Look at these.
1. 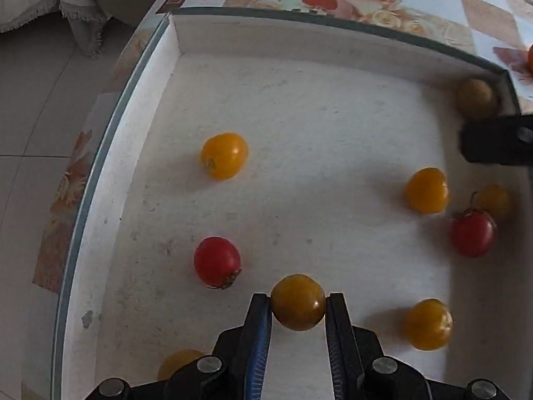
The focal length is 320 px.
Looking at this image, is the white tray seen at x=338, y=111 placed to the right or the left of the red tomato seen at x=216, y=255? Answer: right
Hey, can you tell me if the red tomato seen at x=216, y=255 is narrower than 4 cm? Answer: yes
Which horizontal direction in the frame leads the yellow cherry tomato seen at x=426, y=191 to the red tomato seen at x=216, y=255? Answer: left
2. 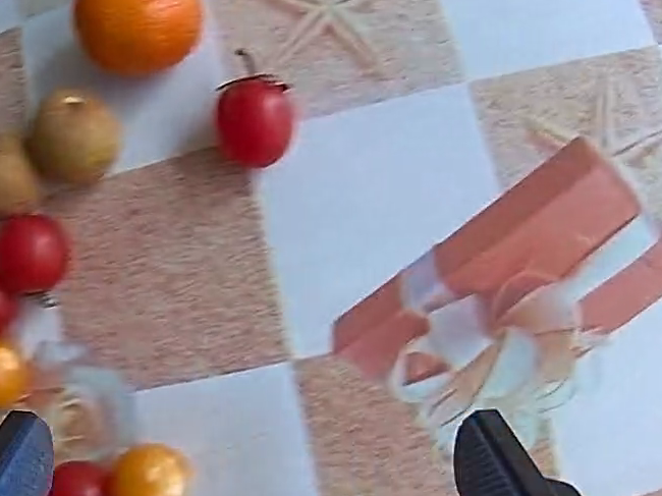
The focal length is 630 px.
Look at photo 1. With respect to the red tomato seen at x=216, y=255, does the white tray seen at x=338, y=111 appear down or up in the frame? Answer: up
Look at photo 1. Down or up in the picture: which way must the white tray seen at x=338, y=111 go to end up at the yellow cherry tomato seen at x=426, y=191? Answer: down
